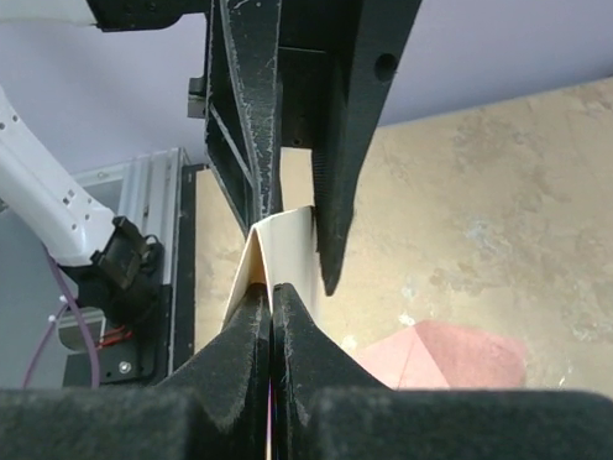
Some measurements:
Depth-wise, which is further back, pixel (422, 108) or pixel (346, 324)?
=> Pixel (422, 108).
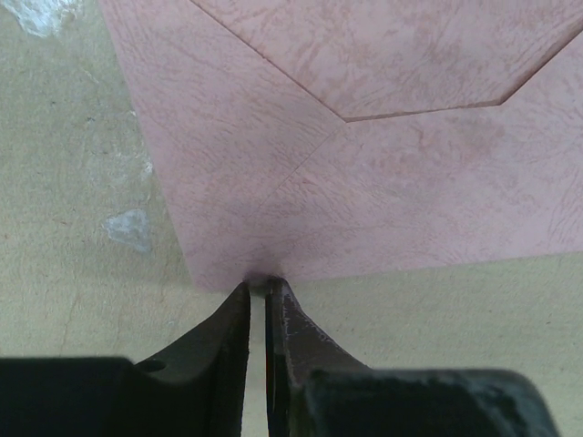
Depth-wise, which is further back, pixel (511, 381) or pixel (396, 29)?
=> Pixel (396, 29).
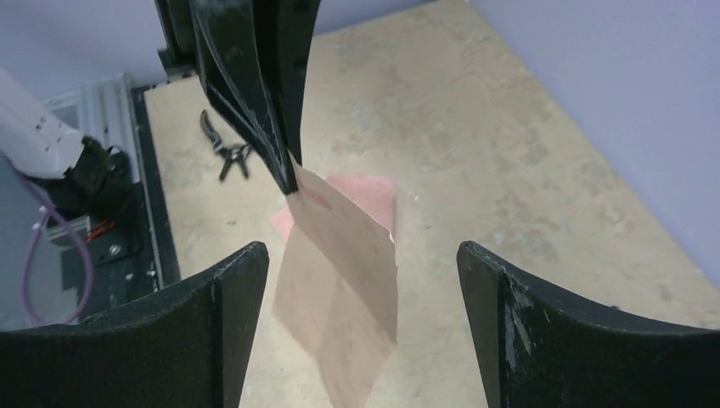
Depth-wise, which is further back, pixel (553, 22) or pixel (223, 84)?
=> Pixel (553, 22).
